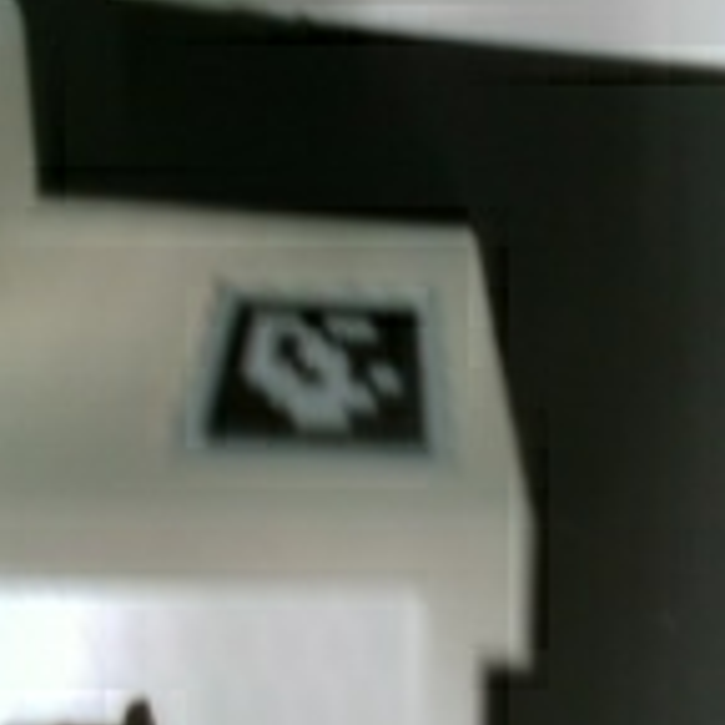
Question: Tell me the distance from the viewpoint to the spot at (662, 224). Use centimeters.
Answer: 10.0

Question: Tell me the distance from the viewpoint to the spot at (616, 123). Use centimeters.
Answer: 9.8

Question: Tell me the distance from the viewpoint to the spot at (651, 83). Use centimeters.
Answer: 9.6

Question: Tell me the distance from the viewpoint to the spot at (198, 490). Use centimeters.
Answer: 6.7

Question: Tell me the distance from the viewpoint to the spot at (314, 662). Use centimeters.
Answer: 11.5

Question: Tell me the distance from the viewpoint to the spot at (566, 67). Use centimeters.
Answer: 9.6

